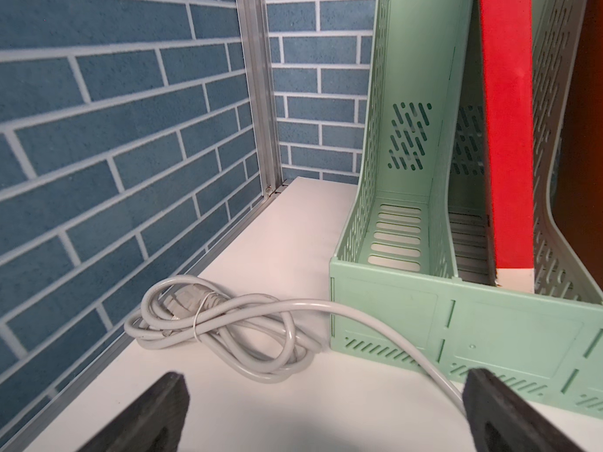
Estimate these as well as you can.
How far does the green file rack located at x=506, y=335 sit to either side of the jaws, in cm? Digits only. Count right as positive.
11.4
From the fingertips, how far forward (along the gripper axis) is the green file rack located at x=506, y=335, in cm? Digits only.
6.8
